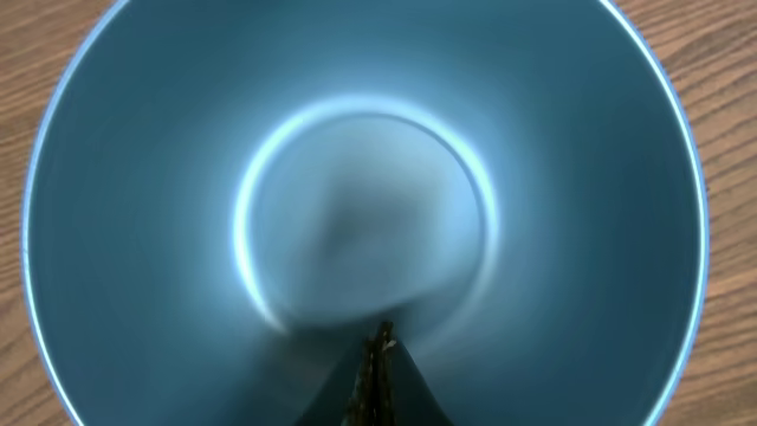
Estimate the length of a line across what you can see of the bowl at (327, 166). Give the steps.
True size ≈ 16.5 cm
Opposite edges: (24, 213), (706, 213)
Size in pixels = 706 - 24 = 682 px
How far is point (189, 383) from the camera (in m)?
0.123
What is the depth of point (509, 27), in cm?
11.5
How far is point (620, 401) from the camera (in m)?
0.096
